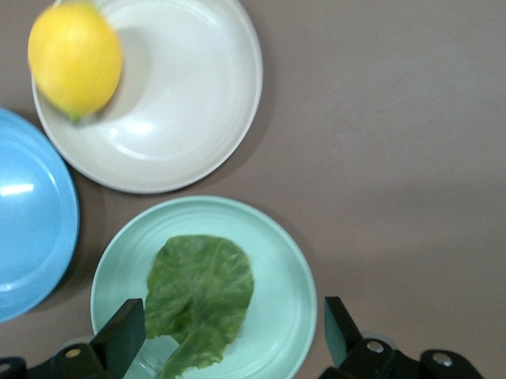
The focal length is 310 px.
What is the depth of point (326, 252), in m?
0.286
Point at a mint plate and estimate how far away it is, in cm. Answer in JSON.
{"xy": [288, 268], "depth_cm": 27.0}
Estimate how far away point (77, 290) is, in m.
0.293
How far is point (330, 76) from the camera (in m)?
0.281
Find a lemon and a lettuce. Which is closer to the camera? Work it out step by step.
Lemon: pixel (75, 58), depth ≈ 22.5 cm
Lettuce: pixel (202, 291), depth ≈ 26.8 cm
Depths: 22.5 < 26.8
Answer: lemon
